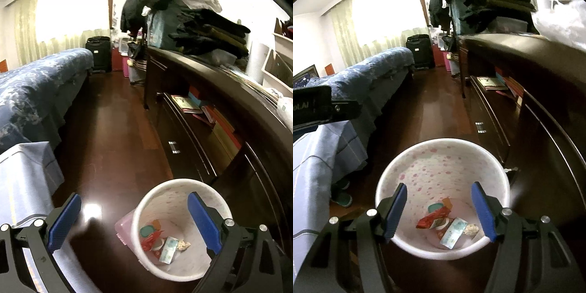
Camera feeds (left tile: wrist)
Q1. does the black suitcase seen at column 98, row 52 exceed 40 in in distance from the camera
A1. Yes.

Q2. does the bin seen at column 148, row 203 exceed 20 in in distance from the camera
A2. No.

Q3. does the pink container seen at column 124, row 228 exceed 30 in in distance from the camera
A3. No.

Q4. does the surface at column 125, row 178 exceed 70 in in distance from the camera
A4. No.

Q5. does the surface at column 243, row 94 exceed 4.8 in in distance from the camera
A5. Yes.

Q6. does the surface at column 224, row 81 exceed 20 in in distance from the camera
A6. No.

